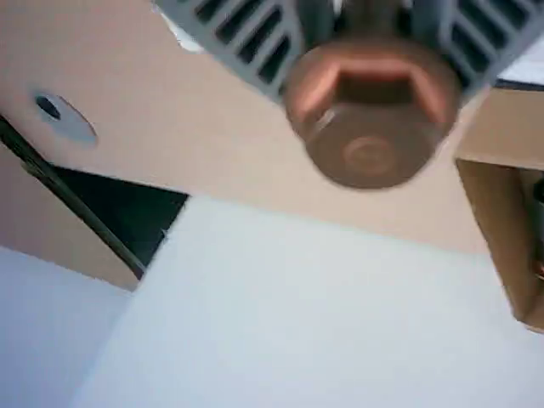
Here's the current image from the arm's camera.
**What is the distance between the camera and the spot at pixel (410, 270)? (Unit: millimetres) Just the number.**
416

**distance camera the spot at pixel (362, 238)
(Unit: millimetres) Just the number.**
449

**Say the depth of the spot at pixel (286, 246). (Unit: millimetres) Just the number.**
449

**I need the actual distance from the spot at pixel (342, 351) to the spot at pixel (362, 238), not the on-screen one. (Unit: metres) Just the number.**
0.133

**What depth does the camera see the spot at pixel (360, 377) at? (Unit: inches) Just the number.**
14.0

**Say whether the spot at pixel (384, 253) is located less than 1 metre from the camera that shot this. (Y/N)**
Y

